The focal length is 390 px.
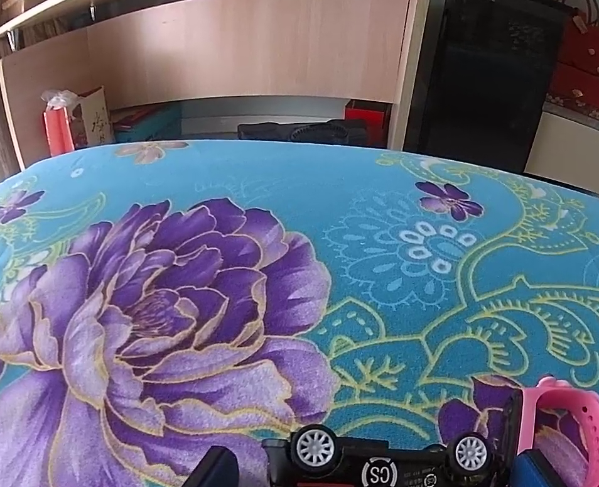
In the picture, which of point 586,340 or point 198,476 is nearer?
point 198,476

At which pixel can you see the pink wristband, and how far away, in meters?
(572, 440), 0.111 meters

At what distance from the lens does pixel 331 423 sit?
124 mm

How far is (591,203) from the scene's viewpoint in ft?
0.855

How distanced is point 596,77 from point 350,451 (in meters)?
1.490

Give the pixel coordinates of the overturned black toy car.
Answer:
(380, 481)

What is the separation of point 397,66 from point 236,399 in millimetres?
1251

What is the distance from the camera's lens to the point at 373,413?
12.7 cm

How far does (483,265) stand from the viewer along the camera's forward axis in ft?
0.626

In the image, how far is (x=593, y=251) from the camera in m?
0.205

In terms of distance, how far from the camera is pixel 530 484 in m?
0.073

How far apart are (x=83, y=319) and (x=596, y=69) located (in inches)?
60.55

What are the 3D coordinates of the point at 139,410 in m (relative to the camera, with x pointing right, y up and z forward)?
(-0.065, -0.059, 0.131)

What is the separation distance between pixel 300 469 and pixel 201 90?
1.456m

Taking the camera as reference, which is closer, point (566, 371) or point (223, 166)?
point (566, 371)

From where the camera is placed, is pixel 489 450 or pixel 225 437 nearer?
pixel 489 450

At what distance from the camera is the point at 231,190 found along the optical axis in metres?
0.261

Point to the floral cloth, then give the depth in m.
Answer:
[427, 276], 0.184 m

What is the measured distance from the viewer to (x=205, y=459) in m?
0.092

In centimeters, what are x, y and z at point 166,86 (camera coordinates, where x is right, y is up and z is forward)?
(-51.9, 62.1, 134.1)
